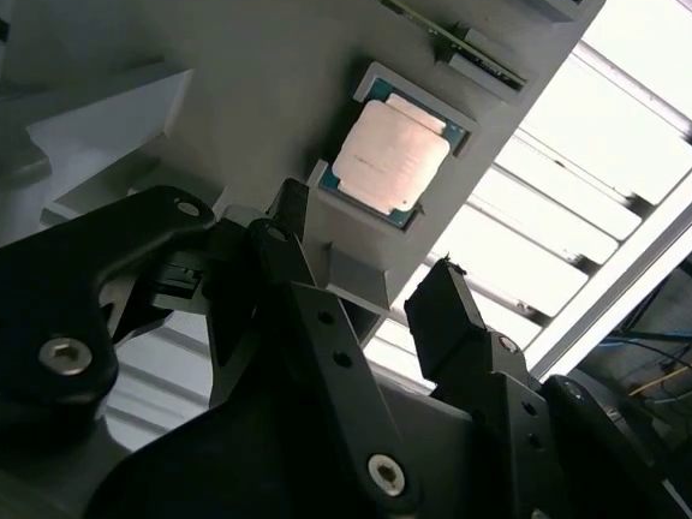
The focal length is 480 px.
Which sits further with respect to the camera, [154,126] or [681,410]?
[681,410]

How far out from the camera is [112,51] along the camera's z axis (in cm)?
20.6

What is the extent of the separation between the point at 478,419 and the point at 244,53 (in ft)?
0.592

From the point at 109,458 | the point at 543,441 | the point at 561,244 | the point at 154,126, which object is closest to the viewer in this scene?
the point at 109,458

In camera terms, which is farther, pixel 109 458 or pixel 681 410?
pixel 681 410

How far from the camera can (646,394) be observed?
1.375 m

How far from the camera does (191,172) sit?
230mm

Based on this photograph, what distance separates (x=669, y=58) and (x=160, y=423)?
1.150ft

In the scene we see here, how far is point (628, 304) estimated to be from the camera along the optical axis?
27.2 centimetres

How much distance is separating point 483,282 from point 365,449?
218 millimetres

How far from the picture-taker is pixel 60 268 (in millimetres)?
74

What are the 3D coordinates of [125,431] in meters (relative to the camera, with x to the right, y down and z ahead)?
(-0.150, 0.117, 0.315)

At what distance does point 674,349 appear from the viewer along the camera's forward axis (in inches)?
51.08

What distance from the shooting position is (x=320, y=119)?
0.220 meters

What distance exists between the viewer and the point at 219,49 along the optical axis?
0.206 meters

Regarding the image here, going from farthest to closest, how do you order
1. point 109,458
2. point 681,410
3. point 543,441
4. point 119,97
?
point 681,410, point 119,97, point 543,441, point 109,458

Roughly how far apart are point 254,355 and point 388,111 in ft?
0.469

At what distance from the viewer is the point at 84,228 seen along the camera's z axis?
8.4 centimetres

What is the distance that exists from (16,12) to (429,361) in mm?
222

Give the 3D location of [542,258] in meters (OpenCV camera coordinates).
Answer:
(0.107, 0.000, 0.261)

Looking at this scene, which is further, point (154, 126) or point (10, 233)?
point (154, 126)

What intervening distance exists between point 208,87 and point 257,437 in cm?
18.4

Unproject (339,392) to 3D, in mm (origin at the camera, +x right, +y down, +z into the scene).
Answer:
(-1, 20, 71)
